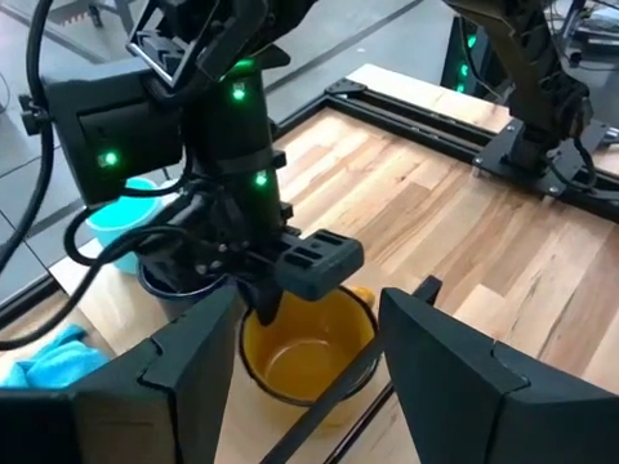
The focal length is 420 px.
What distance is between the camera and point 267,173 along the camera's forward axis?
0.286 meters

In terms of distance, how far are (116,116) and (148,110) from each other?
0.75 inches

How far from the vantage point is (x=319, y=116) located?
796 mm

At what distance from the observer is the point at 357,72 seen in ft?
2.986

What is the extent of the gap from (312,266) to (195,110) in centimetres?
12.4

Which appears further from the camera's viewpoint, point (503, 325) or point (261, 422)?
point (503, 325)

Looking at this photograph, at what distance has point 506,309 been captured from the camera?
49.6cm

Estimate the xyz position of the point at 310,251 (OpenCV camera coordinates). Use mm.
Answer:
(0, 14, 287)

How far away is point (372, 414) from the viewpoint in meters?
0.404

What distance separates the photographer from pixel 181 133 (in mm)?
263

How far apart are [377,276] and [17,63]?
3.669 metres

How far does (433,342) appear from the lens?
0.077m

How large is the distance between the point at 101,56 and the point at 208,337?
140.88 inches

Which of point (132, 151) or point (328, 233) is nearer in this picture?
point (132, 151)

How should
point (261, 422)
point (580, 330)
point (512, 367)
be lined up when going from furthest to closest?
point (580, 330)
point (261, 422)
point (512, 367)

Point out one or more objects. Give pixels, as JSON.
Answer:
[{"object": "black mug", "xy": [172, 279]}, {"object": "teal mug", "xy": [128, 215]}]

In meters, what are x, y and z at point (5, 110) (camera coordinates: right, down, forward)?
(-2.067, -0.831, 2.673)

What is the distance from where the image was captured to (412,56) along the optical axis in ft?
9.106
